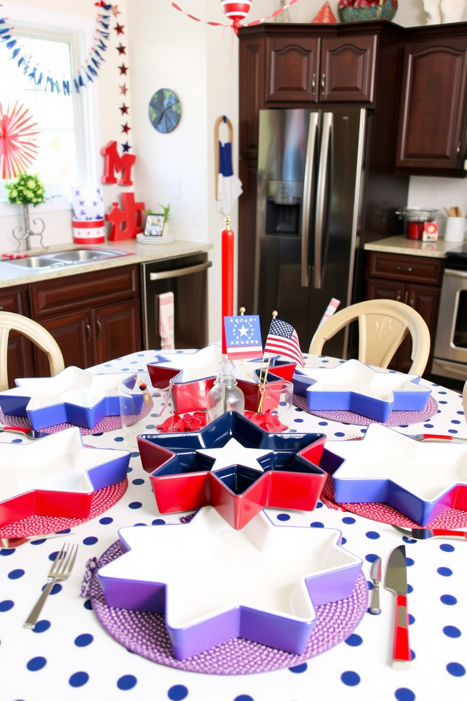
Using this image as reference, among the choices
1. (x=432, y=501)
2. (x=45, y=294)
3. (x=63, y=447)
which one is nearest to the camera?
(x=432, y=501)

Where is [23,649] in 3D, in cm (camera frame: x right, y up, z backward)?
(-27, -38, -78)

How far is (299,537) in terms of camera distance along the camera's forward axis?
3.10 feet

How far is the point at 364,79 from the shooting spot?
11.2 feet

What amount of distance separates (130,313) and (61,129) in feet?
3.86

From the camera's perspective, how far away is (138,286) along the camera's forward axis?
333cm

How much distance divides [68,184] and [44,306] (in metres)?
1.09

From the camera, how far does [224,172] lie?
3680 mm

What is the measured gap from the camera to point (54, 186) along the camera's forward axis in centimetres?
356

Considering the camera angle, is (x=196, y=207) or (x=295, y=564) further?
(x=196, y=207)

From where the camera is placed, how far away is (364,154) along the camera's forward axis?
3455 mm

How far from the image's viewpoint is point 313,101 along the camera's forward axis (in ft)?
11.7

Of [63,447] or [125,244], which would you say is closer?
[63,447]

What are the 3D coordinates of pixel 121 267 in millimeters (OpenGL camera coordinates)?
(-591, 435, -3201)

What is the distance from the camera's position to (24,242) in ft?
11.1

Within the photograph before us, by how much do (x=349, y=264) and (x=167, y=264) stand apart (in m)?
1.06

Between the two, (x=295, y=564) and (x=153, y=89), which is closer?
(x=295, y=564)

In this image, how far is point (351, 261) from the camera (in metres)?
3.57

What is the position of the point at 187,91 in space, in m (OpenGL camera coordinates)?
(-0.26, 1.49, -3.50)

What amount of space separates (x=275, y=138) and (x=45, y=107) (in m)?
1.31

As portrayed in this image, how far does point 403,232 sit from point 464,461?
10.3 ft

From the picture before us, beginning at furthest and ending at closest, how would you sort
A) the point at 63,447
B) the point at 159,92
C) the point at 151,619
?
the point at 159,92, the point at 63,447, the point at 151,619

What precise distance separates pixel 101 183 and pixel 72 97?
1.65ft
